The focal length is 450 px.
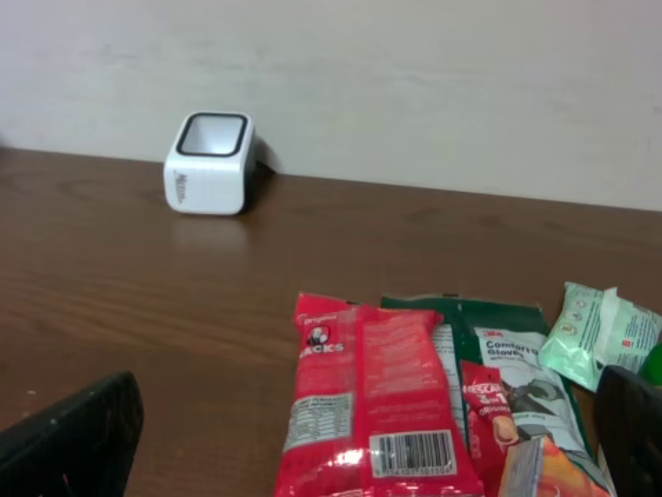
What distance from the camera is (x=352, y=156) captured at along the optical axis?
0.61 metres

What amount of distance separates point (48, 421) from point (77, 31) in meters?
0.66

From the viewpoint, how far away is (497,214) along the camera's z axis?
544mm

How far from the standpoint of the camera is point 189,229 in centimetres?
50.0

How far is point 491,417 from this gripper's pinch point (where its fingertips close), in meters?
0.20

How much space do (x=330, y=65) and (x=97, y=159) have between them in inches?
14.53

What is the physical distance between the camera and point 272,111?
0.59 metres

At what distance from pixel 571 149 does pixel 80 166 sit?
2.168ft

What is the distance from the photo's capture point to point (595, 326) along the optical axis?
0.33 m

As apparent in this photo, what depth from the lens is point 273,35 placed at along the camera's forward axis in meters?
0.54

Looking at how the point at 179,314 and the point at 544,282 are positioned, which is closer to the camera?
the point at 179,314

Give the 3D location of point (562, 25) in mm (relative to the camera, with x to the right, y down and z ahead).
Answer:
(259, -249, 478)

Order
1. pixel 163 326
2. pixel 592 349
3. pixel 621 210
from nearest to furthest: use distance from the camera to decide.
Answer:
pixel 592 349, pixel 163 326, pixel 621 210

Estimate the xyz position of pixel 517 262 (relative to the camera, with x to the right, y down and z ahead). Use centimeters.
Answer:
(19.4, 1.5, 45.1)

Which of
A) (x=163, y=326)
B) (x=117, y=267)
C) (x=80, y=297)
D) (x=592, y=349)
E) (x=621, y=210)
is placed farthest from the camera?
(x=621, y=210)

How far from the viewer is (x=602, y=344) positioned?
1.027 ft

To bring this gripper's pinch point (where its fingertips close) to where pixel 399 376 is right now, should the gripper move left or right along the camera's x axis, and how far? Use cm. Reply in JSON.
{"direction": "right", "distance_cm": 3.5}

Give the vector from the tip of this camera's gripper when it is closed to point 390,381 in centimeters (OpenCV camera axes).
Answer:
(2.9, 4.5, 17.0)

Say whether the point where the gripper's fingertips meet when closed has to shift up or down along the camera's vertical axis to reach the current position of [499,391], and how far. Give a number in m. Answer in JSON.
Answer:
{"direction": "down", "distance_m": 0.057}

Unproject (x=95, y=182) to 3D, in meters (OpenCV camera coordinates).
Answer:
(-0.302, -0.085, 0.598)

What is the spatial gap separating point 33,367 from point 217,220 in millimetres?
238

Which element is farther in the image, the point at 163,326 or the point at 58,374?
the point at 163,326

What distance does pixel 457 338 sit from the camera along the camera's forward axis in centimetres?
33.6

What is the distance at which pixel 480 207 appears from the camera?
0.56 m

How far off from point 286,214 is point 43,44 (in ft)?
1.32

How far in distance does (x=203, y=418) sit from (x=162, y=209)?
316 millimetres

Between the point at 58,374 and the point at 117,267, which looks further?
the point at 117,267
